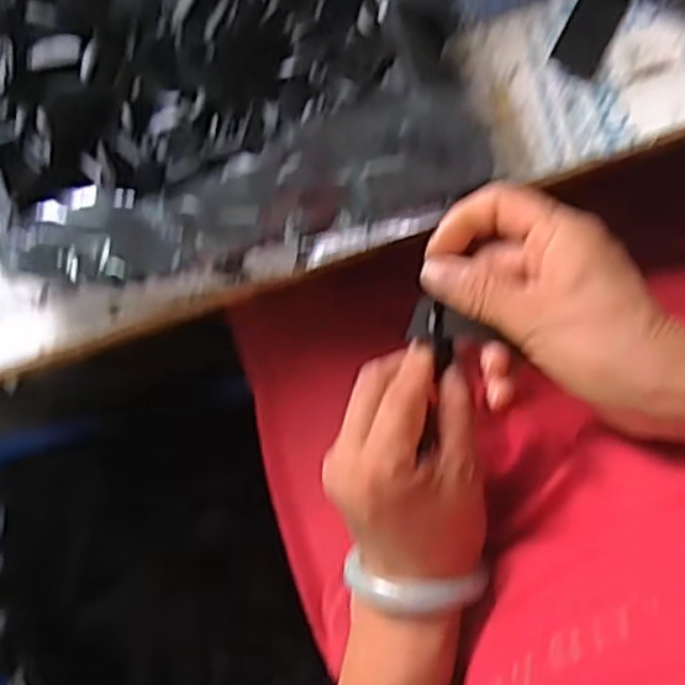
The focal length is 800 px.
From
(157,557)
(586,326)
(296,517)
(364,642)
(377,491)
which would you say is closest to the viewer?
(586,326)

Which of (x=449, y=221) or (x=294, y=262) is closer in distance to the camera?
(x=449, y=221)

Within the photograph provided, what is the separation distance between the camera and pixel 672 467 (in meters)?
0.335

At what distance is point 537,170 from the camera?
0.399 meters

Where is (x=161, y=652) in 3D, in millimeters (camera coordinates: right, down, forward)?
(-181, 315, 891)

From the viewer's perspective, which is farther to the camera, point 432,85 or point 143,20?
point 143,20

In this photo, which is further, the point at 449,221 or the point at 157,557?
the point at 157,557

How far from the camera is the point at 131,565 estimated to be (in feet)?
2.864

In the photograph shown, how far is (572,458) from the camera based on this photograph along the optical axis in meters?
0.376

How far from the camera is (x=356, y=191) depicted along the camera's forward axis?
0.391 meters

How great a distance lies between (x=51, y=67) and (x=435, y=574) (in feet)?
1.056

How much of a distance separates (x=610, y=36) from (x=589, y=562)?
25.6 cm

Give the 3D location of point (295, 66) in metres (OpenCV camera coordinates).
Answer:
(-0.022, -0.139, 0.392)

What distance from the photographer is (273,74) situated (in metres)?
0.398

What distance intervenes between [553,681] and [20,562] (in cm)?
81.0

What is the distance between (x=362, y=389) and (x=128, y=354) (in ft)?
1.815

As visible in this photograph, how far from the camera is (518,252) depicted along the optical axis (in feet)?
1.184

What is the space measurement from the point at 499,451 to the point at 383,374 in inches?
3.83

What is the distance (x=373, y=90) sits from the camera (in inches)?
14.65

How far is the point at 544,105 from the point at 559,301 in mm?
129

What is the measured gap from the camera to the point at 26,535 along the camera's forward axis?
98.5cm

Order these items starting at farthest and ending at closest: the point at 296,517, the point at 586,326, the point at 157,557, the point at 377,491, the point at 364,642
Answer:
the point at 157,557 → the point at 296,517 → the point at 364,642 → the point at 377,491 → the point at 586,326

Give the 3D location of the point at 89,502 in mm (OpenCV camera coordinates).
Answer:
(-259, 163, 896)
